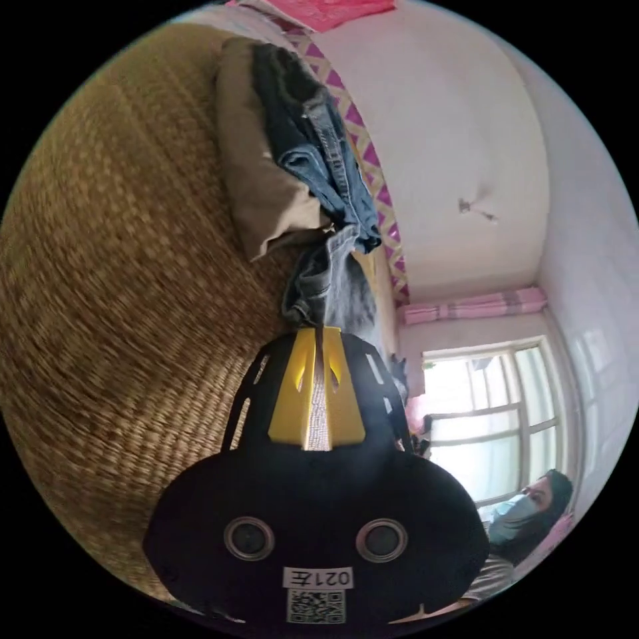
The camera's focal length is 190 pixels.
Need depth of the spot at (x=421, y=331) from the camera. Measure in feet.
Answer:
10ft.
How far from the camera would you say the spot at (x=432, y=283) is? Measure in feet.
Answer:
10ft.
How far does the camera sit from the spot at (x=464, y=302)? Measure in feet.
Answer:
9ft.
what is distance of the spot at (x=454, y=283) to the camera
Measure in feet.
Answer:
9ft.
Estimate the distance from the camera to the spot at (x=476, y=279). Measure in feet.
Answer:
9ft.
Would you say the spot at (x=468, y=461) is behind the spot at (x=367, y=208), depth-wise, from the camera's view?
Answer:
Yes.
